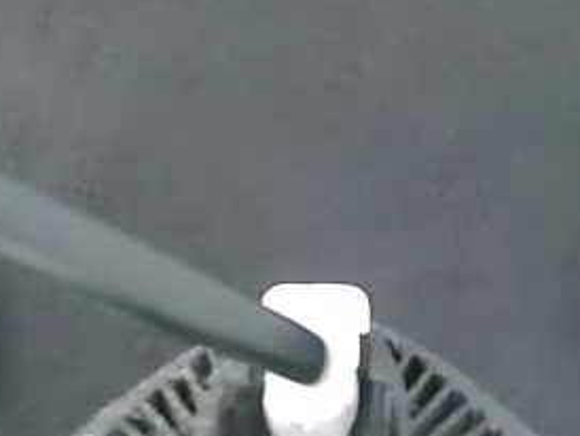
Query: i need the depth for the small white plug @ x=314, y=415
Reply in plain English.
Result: The small white plug @ x=314, y=415 sits 12.0 centimetres from the camera.
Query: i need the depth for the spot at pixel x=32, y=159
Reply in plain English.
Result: The spot at pixel x=32, y=159 sits 29.9 centimetres from the camera.
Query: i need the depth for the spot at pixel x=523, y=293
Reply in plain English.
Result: The spot at pixel x=523, y=293 sits 27.4 centimetres from the camera.
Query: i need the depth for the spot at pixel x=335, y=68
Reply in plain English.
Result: The spot at pixel x=335, y=68 sits 30.0 centimetres from the camera.
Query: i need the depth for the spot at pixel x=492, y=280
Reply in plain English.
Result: The spot at pixel x=492, y=280 sits 27.5 centimetres from the camera.
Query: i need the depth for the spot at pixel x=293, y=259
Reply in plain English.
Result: The spot at pixel x=293, y=259 sits 28.2 centimetres from the camera.
